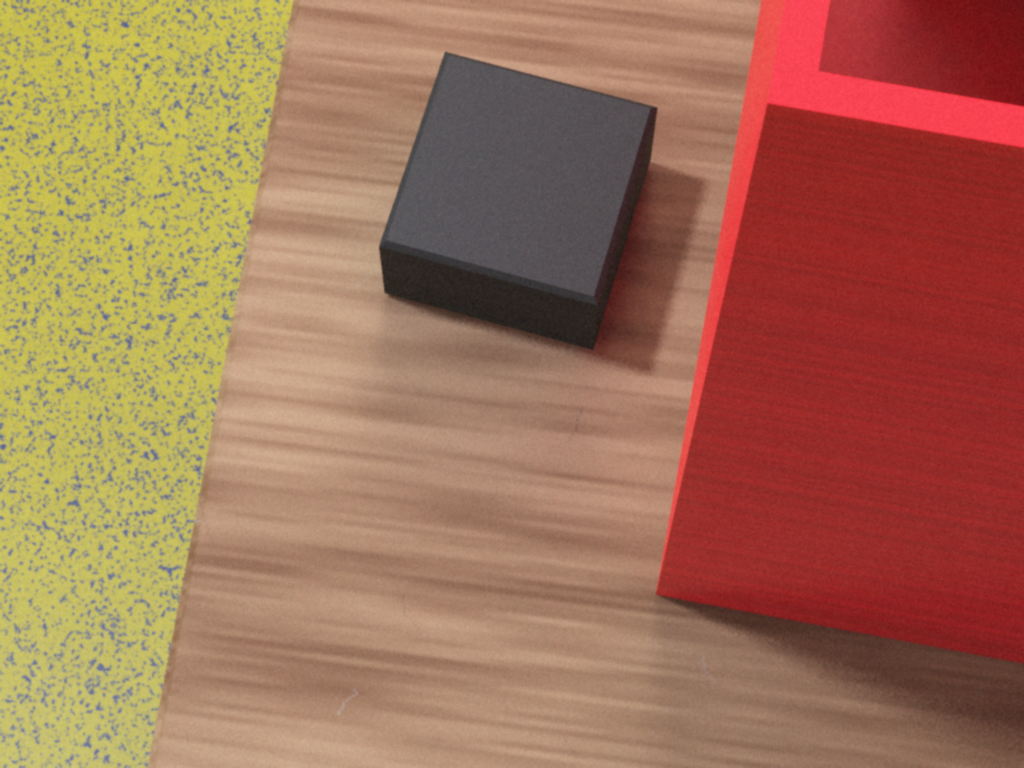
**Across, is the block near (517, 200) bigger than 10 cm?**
Nope

